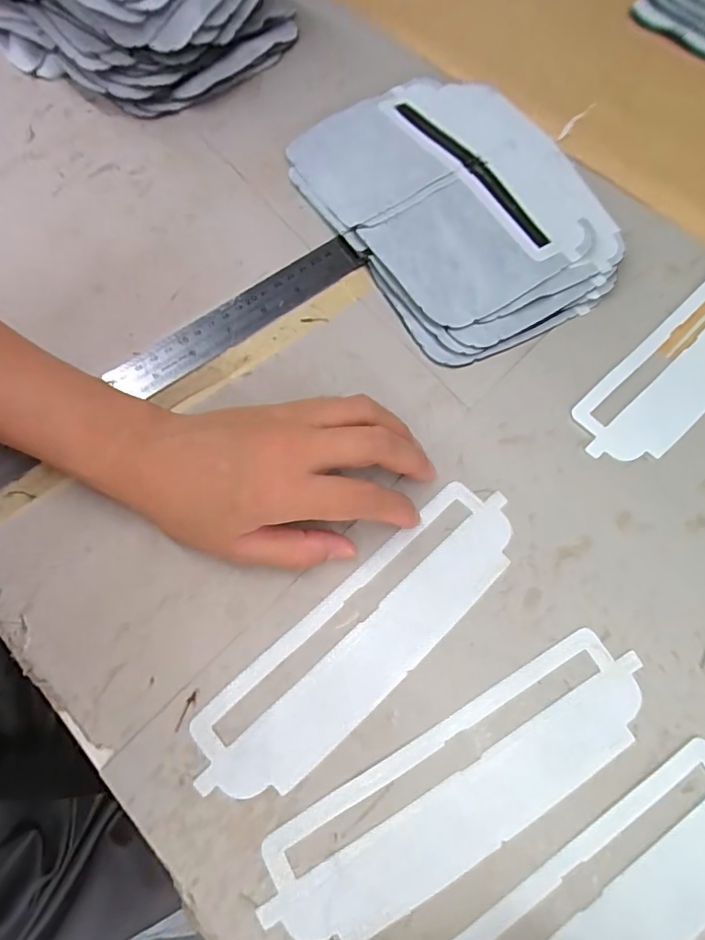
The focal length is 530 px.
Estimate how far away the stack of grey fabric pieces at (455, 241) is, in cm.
35.6
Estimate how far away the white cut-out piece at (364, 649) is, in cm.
25.9
